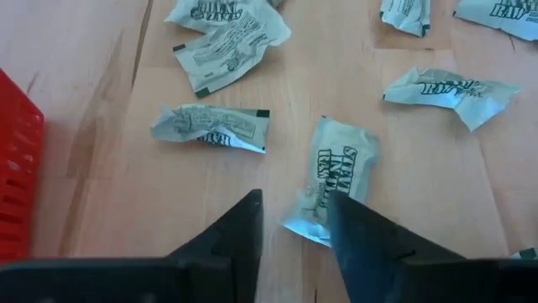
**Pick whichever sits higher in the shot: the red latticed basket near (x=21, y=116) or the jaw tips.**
the red latticed basket near (x=21, y=116)

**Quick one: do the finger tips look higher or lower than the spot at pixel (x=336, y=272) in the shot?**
higher

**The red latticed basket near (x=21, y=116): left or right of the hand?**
left

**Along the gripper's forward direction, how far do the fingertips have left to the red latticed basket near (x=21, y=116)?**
roughly 0.021 m

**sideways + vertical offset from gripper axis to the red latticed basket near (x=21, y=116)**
left by 0.121 m; up by 0.030 m

